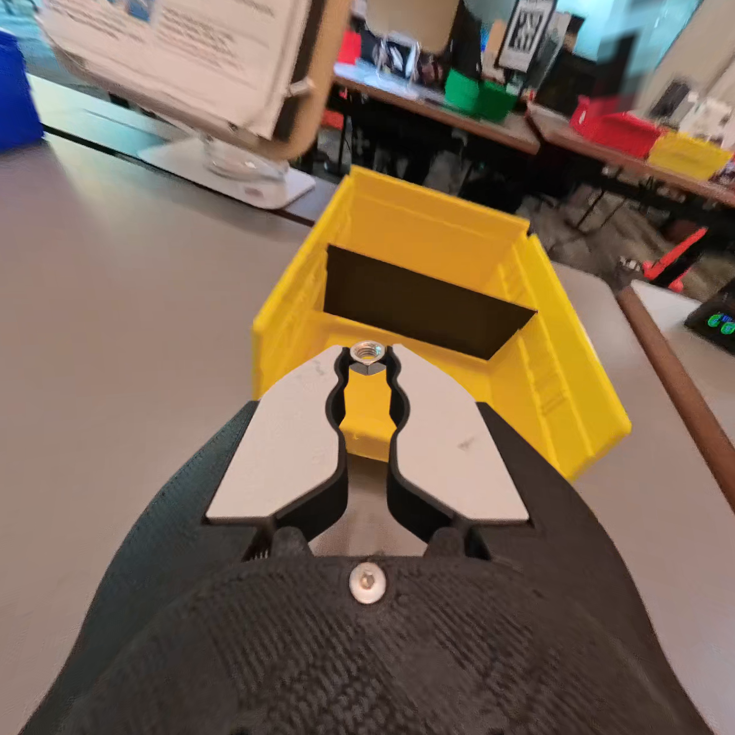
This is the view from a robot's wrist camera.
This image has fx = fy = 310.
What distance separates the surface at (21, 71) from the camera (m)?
0.370m

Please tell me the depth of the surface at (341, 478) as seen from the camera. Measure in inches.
2.9in

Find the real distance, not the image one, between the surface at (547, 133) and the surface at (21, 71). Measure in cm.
155.4cm

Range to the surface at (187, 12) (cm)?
31.6cm

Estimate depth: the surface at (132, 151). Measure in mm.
459mm

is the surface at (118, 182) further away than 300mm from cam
Yes

